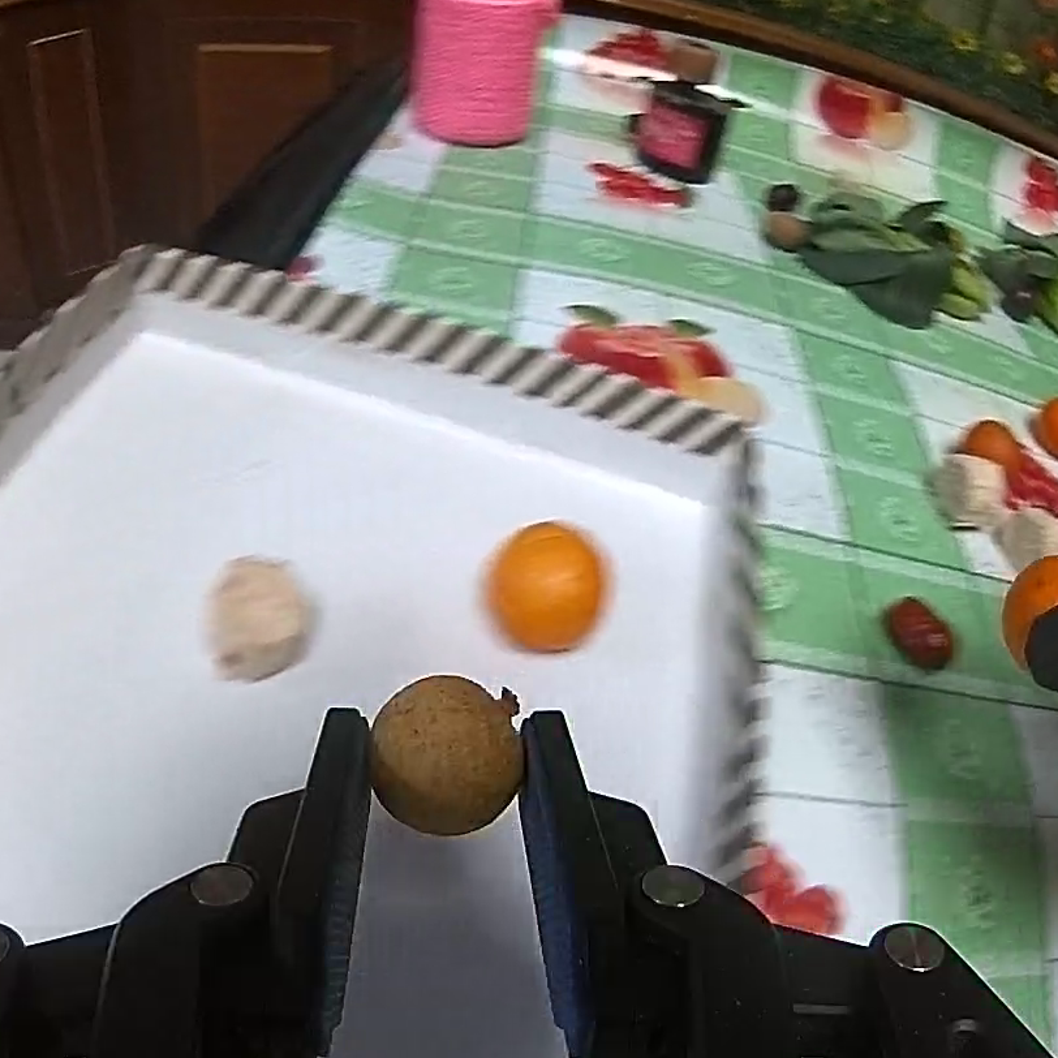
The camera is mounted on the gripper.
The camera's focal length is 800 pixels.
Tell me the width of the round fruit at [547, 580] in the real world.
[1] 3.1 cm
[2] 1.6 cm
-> [1] 3.1 cm
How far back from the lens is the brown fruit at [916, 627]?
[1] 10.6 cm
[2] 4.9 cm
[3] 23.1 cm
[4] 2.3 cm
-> [3] 23.1 cm
